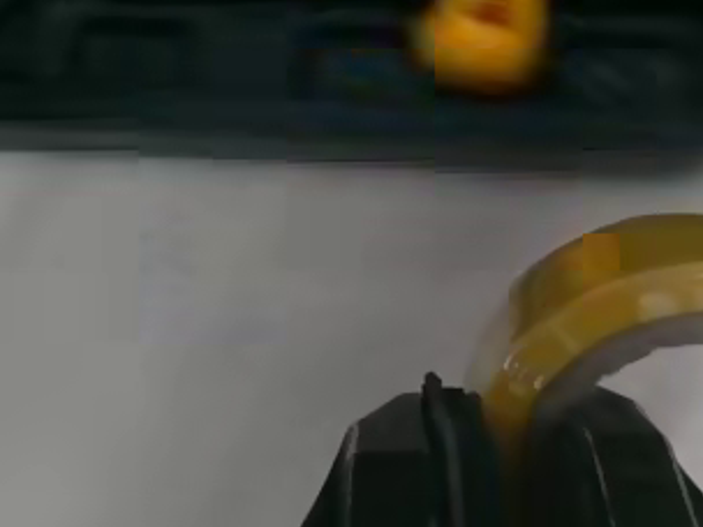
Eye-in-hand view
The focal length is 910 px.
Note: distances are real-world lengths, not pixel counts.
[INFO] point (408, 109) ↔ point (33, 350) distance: 85 mm
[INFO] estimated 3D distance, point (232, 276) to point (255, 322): 10 mm
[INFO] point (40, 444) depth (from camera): 173 mm
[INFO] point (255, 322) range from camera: 166 mm
